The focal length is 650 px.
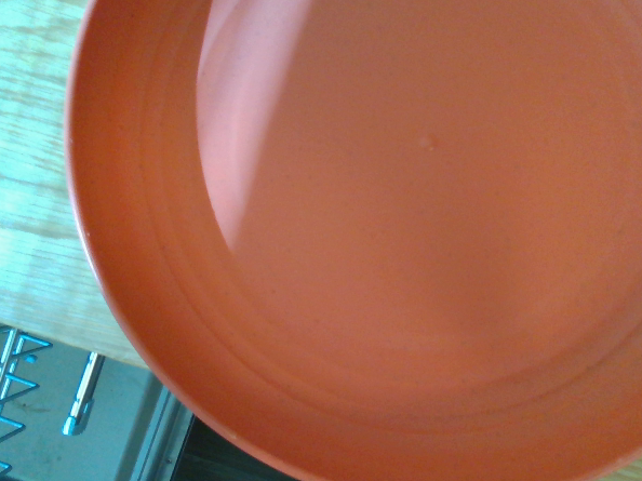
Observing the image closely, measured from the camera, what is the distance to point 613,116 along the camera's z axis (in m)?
0.195

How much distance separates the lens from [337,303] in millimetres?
196

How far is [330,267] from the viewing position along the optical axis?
0.644ft

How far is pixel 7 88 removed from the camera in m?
0.220

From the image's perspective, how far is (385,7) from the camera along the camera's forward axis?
197 mm

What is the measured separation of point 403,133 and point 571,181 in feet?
0.167

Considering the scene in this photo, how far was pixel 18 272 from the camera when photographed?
22.0 cm

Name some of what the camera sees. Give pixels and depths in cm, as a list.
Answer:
- plate (408, 229): 19.6 cm

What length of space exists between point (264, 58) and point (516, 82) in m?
0.076

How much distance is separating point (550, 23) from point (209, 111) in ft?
0.345

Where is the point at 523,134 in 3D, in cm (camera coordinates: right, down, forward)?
(6.0, -3.1, 19.4)

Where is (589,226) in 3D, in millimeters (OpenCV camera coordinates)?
(79, -4, 194)

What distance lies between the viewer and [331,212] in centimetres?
19.7

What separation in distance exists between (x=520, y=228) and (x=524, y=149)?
2.3 centimetres

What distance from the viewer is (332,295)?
196 mm
